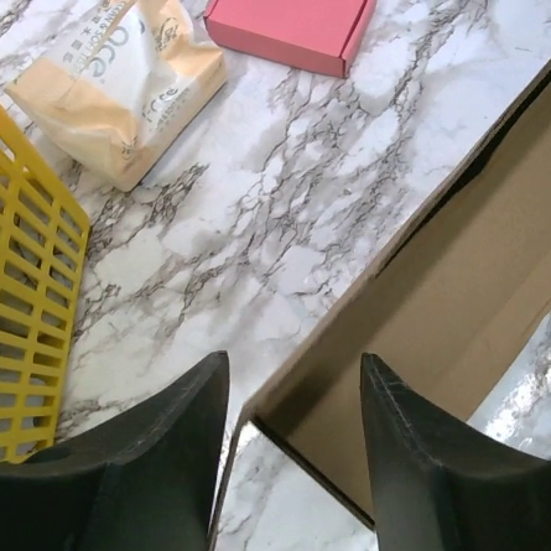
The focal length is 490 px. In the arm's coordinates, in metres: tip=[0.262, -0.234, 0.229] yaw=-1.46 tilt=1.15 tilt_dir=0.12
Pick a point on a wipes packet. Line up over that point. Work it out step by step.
Wipes packet: pixel (119, 83)
Spot straight below the gripper: (318, 406)
Gap right in the image ≈ -0.138 m
Gap up in the image ≈ 0.223 m
Image right, in the arm's axes = (cos(yaw), sin(yaw)) = (cos(-1.46), sin(-1.46)) = (0.111, -0.994)
Image up, in the arm's axes = (-sin(yaw), cos(yaw)) = (0.994, 0.111)
Move = gap right × image right + gap up × image up = -0.138 × (0.111, -0.994) + 0.223 × (0.994, 0.111) = (0.206, 0.162) m
New position = tip + move = (0.262, -0.234) + (0.206, 0.162) = (0.468, -0.072) m
Length of the move = √(0.206² + 0.162²) = 0.262 m
Lined up to begin with (within 0.02 m)? 0.262 ≥ 0.02, so no
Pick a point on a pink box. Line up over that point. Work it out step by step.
Pink box: pixel (315, 36)
Spot straight below the gripper: (318, 406)
Gap right in the image ≈ 0.002 m
Gap up in the image ≈ 0.296 m
Image right, in the arm's axes = (cos(yaw), sin(yaw)) = (cos(-1.46), sin(-1.46)) = (0.111, -0.994)
Image up, in the arm's axes = (-sin(yaw), cos(yaw)) = (0.994, 0.111)
Move = gap right × image right + gap up × image up = 0.002 × (0.111, -0.994) + 0.296 × (0.994, 0.111) = (0.294, 0.031) m
New position = tip + move = (0.262, -0.234) + (0.294, 0.031) = (0.556, -0.203) m
Length of the move = √(0.294² + 0.031²) = 0.296 m
Lined up to begin with (within 0.02 m)? 0.296 ≥ 0.02, so no
